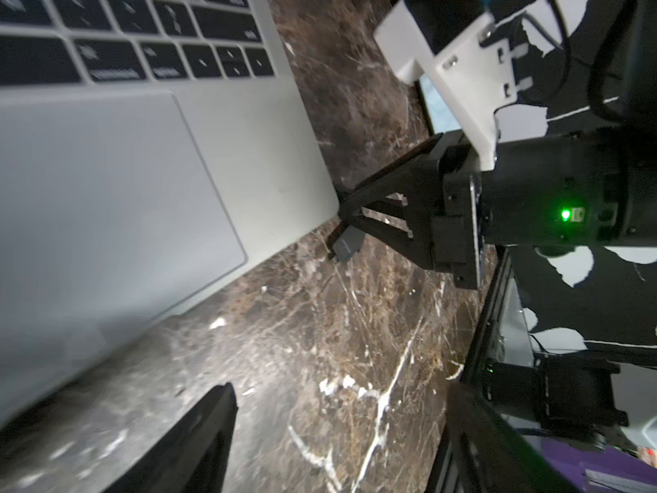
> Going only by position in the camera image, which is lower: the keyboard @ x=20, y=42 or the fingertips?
the fingertips
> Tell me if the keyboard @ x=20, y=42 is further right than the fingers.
no
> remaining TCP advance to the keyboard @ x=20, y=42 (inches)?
around 2.1 in
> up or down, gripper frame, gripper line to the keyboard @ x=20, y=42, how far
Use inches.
up by 4.0 in
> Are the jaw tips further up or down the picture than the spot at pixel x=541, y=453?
up
